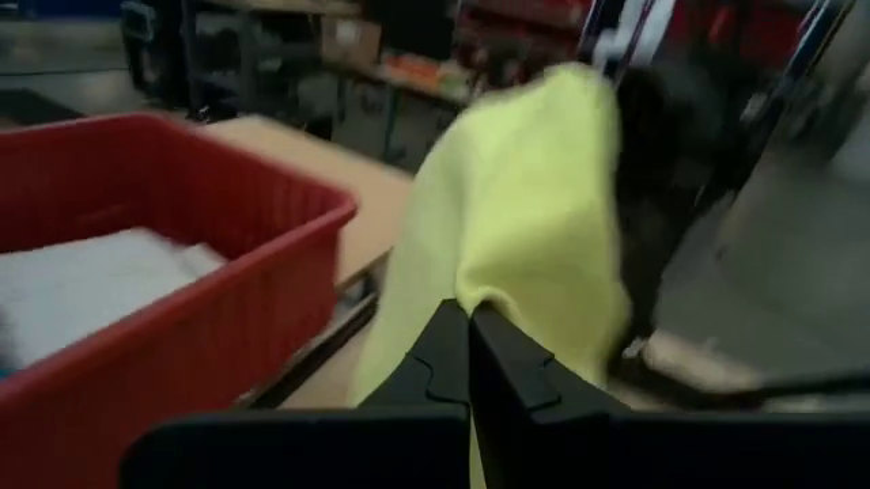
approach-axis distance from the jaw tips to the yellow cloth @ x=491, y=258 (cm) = 2.0
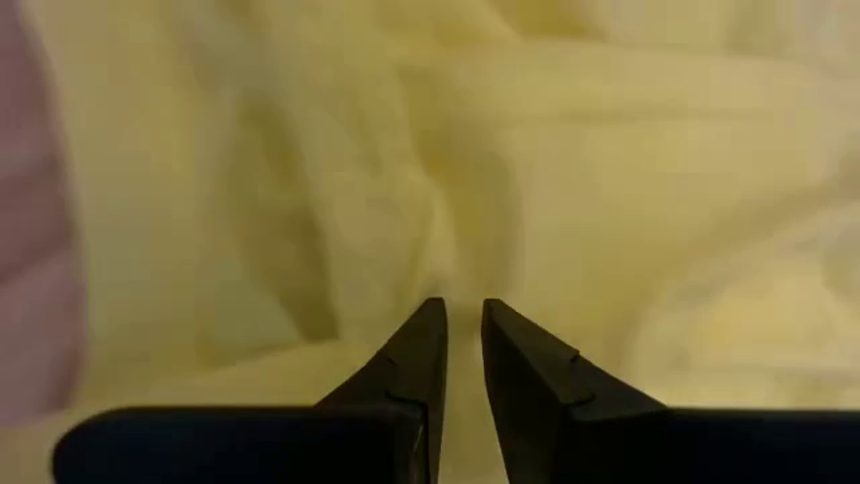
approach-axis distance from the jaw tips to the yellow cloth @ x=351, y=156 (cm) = 1.7
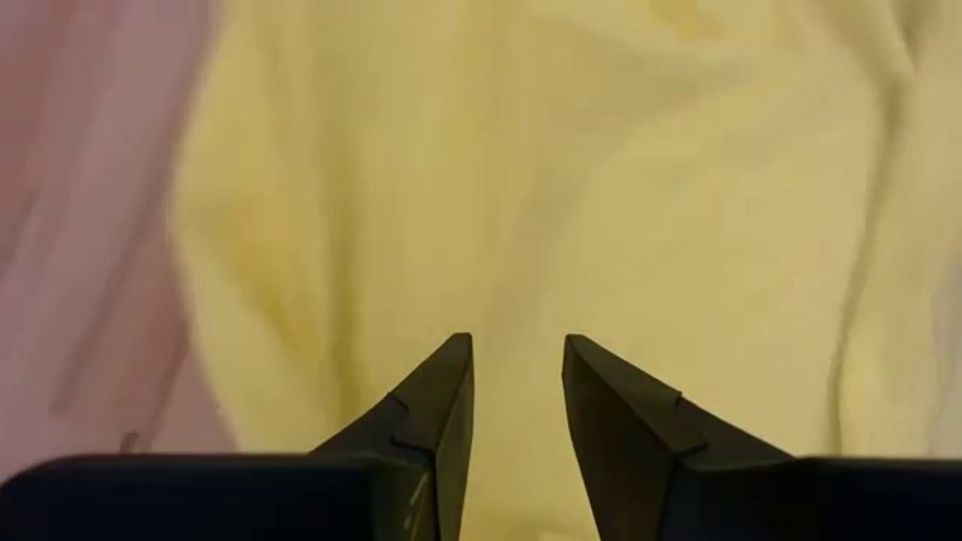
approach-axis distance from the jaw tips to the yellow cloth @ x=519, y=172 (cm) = 11.6
